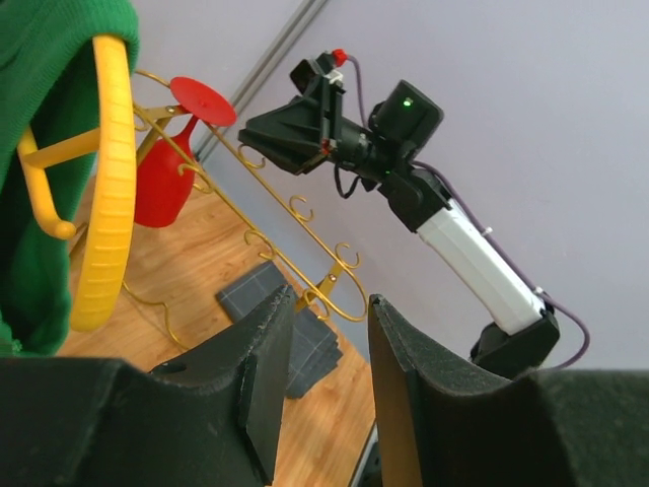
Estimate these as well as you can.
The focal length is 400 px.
camera proximity the green light at pixel (407, 101) vs the point at (421, 309): the green light at pixel (407, 101)
Euclidean the point at (421, 309)–the green light at pixel (407, 101): 546 mm
dist the point at (384, 29) to the point at (541, 356): 630 mm
